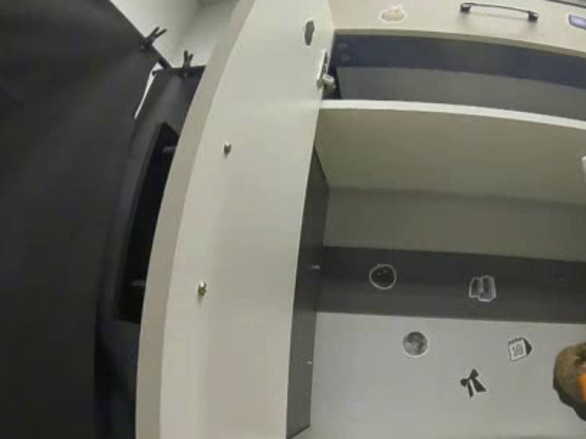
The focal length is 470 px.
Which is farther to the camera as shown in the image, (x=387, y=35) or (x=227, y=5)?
(x=227, y=5)

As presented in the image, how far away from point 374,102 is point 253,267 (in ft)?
1.14

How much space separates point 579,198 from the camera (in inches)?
26.34

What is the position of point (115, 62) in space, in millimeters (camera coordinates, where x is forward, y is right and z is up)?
(1190, -530, 535)

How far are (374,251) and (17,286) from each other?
0.71 meters

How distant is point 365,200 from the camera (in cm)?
78.0

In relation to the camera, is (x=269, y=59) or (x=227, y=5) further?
(x=227, y=5)

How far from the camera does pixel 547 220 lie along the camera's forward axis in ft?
2.28

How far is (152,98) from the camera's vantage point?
55.39 inches

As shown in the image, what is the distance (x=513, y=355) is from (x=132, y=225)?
24.61 inches

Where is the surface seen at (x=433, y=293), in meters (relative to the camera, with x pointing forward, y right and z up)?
(0.701, 0.224, -0.132)

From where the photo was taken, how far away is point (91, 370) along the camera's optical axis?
962mm

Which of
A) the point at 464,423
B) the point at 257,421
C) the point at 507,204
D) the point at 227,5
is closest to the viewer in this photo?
the point at 257,421

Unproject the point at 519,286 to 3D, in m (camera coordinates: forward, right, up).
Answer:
(0.671, 0.365, -0.114)

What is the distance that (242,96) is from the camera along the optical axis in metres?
0.32

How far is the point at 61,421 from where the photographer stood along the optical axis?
2.673 feet

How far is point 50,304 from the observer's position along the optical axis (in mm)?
897

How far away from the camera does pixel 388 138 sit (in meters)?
0.64

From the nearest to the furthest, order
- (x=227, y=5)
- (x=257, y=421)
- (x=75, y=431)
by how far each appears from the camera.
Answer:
(x=257, y=421), (x=75, y=431), (x=227, y=5)

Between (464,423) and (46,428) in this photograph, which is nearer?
(464,423)

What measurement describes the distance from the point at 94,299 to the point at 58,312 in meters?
0.13

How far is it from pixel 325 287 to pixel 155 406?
1.854 ft

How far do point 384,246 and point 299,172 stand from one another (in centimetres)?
30.0
